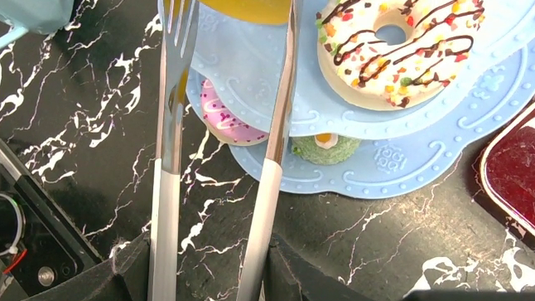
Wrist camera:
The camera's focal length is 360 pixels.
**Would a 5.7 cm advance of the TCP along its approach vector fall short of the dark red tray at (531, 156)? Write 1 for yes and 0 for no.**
1

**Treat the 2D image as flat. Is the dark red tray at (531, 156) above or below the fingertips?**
above

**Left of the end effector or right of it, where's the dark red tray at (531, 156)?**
right

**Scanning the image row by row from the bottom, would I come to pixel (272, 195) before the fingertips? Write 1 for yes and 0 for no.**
0

